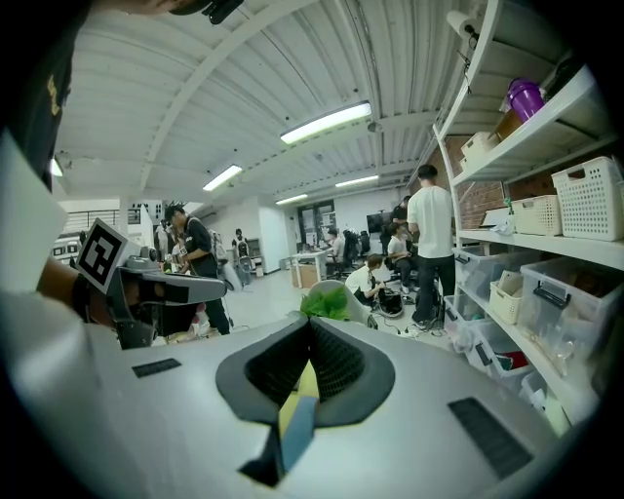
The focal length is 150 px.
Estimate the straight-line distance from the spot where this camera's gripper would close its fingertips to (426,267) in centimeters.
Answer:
153.4

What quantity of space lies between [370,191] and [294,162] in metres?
3.091

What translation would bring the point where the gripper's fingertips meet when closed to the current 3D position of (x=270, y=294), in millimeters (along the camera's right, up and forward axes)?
(-898, -1026, 2865)

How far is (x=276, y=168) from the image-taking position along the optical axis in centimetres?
305.7

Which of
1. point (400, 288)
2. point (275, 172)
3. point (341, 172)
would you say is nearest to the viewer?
point (400, 288)

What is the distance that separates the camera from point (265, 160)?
283.7cm

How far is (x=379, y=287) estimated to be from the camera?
1821 mm

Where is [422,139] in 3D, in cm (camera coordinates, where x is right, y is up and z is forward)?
(235.9, 225.2, 229.9)

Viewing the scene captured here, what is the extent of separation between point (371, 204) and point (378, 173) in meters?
1.302

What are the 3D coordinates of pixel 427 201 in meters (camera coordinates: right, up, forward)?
(1.031, 0.389, 1.093)

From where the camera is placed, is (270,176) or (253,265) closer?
(270,176)

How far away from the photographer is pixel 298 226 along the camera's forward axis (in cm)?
556.5

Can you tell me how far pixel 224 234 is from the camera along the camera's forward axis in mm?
5010

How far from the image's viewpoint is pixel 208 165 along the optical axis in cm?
242.7

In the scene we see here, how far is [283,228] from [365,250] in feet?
10.350

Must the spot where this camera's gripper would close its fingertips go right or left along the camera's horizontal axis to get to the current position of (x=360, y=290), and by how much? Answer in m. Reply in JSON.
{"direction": "right", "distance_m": 0.647}

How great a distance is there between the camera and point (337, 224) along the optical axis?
5.299 meters

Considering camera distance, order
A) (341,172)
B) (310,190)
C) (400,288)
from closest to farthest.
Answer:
(400,288) < (341,172) < (310,190)

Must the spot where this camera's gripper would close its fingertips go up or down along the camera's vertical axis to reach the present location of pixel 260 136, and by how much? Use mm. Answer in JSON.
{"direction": "up", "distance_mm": 1867}

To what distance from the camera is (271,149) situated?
98.33 inches

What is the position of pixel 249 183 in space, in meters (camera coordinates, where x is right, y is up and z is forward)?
(-1.815, 1.733, 3.804)

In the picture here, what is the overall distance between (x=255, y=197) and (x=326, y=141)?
3.058 m

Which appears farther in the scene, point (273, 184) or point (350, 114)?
point (273, 184)

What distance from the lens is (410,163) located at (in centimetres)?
336.0

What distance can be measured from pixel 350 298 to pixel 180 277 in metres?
0.953

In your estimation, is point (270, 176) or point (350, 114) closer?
point (350, 114)

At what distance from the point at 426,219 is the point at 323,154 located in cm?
270.1
